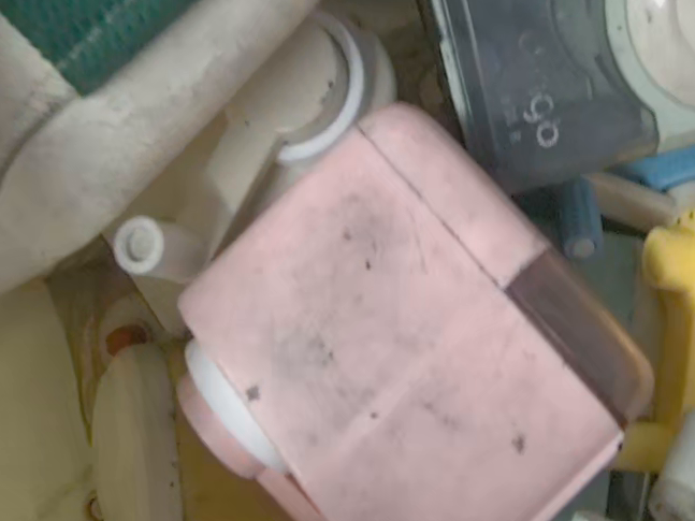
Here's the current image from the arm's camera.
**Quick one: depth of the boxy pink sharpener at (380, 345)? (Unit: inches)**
5.6 in

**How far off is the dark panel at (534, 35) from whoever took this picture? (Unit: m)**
0.154 m

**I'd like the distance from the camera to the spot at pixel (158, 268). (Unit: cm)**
14.9 cm

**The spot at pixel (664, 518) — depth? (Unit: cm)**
15.7 cm

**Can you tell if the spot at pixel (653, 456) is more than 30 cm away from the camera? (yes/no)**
No

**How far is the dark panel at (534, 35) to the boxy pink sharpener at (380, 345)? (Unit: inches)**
2.8 in

